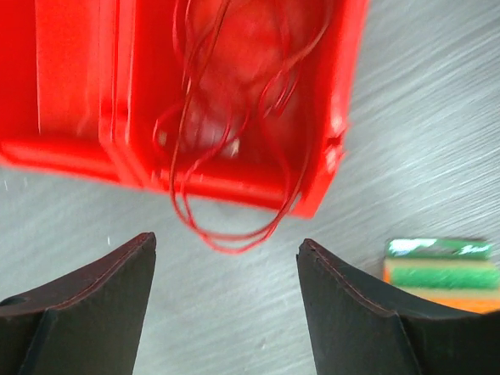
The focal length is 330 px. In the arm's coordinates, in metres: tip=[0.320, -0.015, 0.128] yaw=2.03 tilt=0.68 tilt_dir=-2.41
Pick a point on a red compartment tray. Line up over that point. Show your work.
Red compartment tray: at (66, 82)
Going straight down, the gripper lands at: (251, 204)
Error right in the image ≈ -0.154 m
Error up in the image ≈ 0.084 m
Image right, in the arm's axes = (cos(yaw), sin(yaw)) = (cos(2.03), sin(2.03)) = (-0.443, 0.896)
Image up, in the arm's axes = (-sin(yaw), cos(yaw)) = (-0.896, -0.443)
Move = error right × image right + error up × image up = -0.154 × (-0.443, 0.896) + 0.084 × (-0.896, -0.443) = (-0.007, -0.175) m
Target = tip + move = (0.320, -0.015) + (-0.007, -0.175) = (0.313, -0.190) m
Distance to move = √((-0.007)² + (-0.175)²) = 0.175 m
Already lined up (within 0.02 m)? 0.175 ≥ 0.02, so no
